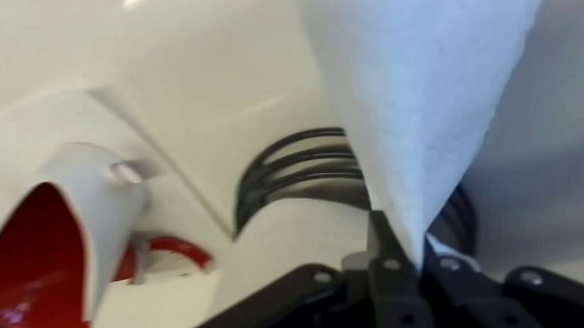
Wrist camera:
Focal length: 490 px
Prompt: Identify the one closer to the camera: the spot at (278,171) or the spot at (272,309). Tell me briefly.
Response: The nearer one is the spot at (272,309).

Prompt: Identify the one closer to the camera: the spot at (376,280) or the spot at (292,74). Tell me briefly.
Response: The nearer one is the spot at (376,280).

Prompt: quick q: the spot at (171,157) under 60 cm from the cam?
Response: Yes

Prompt: What is the distance between the spot at (278,171) and the spot at (272,309), measured point to point? Tell me briefly.
Response: Straight line: 20.3 cm.

